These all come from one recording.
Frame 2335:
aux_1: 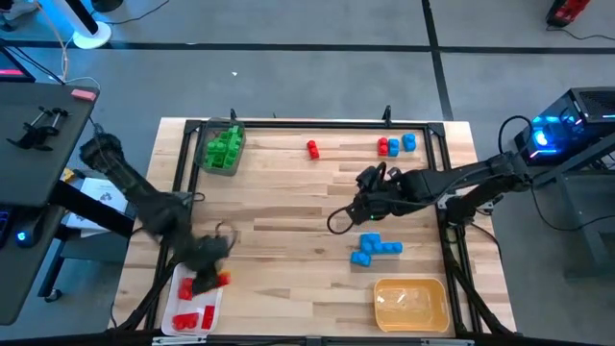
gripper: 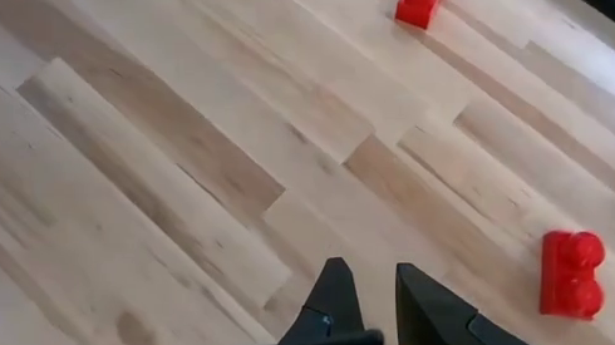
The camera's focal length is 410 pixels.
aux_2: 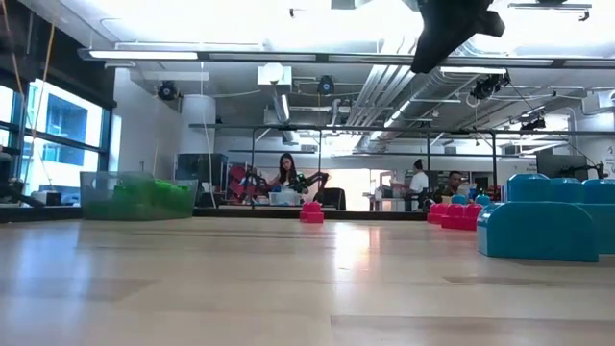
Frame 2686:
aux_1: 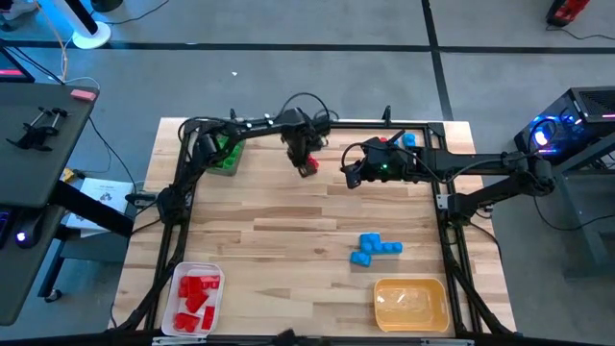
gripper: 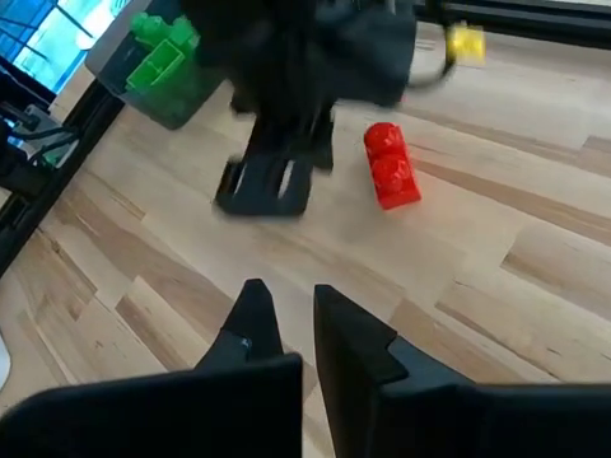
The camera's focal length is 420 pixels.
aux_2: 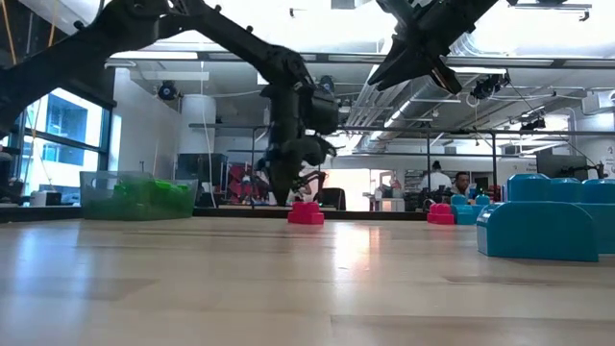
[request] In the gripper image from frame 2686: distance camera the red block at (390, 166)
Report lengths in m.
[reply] 0.313 metres
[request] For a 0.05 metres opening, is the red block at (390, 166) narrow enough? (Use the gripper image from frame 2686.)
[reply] yes
